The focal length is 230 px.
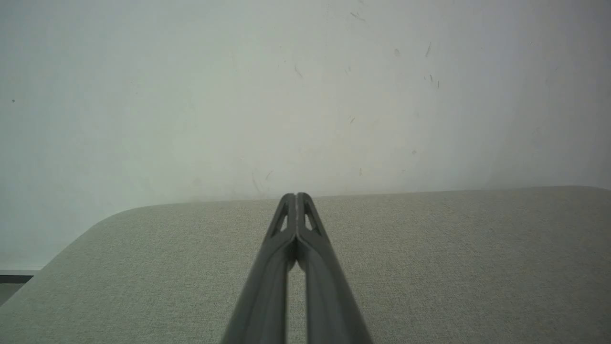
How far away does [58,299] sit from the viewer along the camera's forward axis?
0.862ft

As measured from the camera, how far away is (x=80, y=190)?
22.47 inches

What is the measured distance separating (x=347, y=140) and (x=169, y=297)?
1.411 ft

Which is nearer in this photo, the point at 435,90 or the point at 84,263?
the point at 84,263

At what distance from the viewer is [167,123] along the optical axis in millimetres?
506

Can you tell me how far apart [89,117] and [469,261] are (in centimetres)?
73.3

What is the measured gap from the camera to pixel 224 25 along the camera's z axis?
0.427 m

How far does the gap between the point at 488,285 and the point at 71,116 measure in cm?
78.0

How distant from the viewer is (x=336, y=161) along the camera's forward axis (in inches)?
22.20

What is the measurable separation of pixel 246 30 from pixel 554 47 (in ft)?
2.089

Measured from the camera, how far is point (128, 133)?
0.512 meters

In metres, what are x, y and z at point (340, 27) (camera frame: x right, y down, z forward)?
(0.068, -0.260, 0.436)

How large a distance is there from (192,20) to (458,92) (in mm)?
555

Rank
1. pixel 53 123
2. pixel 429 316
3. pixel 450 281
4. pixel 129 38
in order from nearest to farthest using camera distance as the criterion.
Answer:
1. pixel 429 316
2. pixel 450 281
3. pixel 129 38
4. pixel 53 123

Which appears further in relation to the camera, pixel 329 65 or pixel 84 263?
pixel 329 65

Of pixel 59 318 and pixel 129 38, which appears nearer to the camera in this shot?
pixel 59 318

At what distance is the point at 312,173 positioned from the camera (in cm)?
57.8

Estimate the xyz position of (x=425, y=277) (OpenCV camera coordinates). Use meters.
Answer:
(0.133, 0.124, 0.255)

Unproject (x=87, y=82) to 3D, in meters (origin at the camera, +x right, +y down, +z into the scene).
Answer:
(-0.446, -0.170, 0.459)

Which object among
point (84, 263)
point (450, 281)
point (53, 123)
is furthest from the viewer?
point (53, 123)

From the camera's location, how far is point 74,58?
0.438m

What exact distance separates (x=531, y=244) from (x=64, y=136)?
87.8 cm

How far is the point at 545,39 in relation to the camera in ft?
1.480
